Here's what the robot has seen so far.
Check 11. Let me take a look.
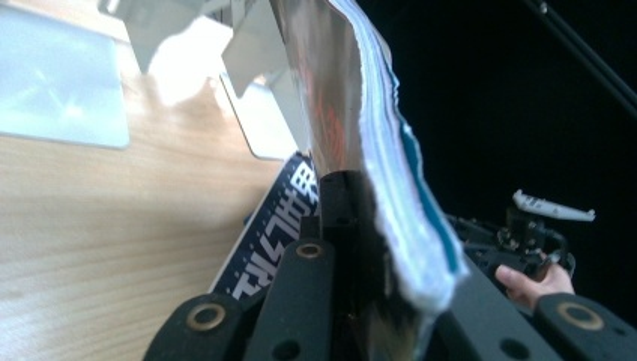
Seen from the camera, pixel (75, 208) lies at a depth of 9 inches.
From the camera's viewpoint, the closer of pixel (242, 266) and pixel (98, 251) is pixel (98, 251).
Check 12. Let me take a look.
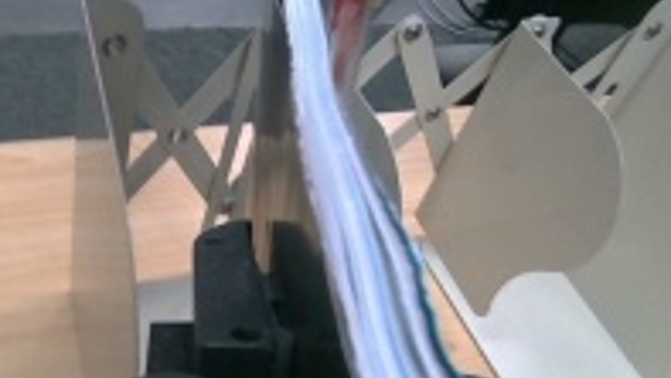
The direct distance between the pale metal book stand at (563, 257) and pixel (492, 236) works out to 2 inches.
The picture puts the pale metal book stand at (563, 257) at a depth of 14 inches.
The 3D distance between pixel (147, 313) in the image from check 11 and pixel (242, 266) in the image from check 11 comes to 3 inches.
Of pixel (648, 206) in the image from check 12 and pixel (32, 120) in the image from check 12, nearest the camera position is pixel (648, 206) in the image from check 12.
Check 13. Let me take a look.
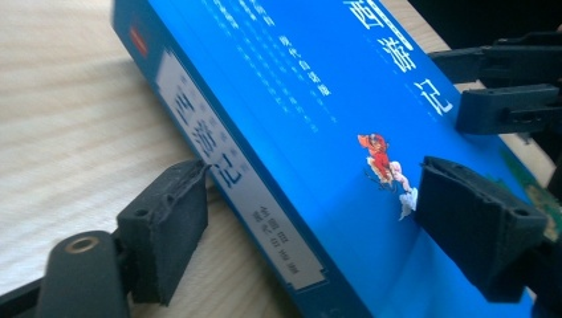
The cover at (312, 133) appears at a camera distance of 4 inches.
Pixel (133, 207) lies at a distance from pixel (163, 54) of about 2 inches.
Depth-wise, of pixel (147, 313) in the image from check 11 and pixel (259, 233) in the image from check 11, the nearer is pixel (147, 313) in the image from check 11.
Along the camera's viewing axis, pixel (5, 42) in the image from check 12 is 56 inches out.
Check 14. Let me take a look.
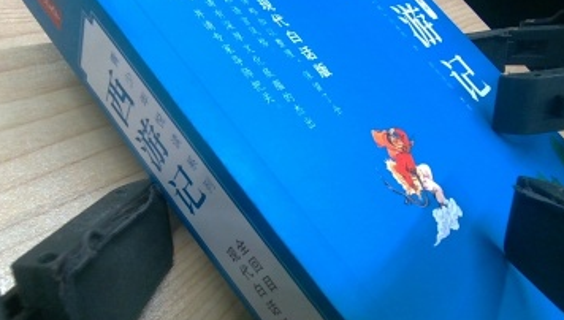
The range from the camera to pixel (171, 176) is 3 inches.
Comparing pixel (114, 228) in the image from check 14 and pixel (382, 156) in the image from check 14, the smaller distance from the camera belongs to pixel (114, 228) in the image from check 14.
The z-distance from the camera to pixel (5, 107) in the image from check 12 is 51 inches.
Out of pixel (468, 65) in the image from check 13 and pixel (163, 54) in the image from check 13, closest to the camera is pixel (163, 54) in the image from check 13.
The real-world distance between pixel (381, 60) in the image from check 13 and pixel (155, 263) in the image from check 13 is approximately 6 inches.
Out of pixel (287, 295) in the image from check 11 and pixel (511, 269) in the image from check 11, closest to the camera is pixel (287, 295) in the image from check 11.
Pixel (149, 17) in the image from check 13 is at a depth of 4 inches.
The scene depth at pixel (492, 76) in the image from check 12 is 15 inches.
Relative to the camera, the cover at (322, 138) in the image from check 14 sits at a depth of 3 inches.
